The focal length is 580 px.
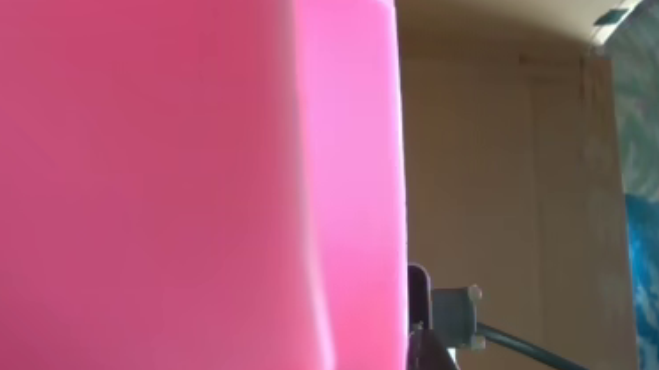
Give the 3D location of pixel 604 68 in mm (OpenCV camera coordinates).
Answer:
(444, -188, 869)

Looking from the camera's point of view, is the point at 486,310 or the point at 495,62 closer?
the point at 486,310

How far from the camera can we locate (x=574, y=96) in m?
0.863

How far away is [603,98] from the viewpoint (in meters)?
0.860

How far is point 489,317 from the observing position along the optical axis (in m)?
0.804

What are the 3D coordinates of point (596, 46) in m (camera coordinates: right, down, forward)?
(0.436, -0.226, 0.882)

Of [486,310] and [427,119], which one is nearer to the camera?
[486,310]

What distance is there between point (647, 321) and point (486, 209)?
202.1 centimetres

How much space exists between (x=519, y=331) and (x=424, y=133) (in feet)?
1.052

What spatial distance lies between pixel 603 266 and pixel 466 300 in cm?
69.5

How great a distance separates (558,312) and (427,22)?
46.1 cm

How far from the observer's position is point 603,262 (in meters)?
0.815

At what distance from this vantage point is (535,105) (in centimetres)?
86.3

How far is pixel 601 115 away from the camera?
85.5cm

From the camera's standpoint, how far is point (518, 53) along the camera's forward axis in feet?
2.897

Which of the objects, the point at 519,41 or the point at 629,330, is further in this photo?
the point at 519,41

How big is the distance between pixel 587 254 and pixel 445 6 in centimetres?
41.8

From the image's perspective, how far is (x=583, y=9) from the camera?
0.769 meters

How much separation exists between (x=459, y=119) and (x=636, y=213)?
2002 mm

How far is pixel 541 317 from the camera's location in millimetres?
802

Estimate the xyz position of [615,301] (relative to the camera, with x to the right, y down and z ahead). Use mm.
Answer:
(420, 173, 805)
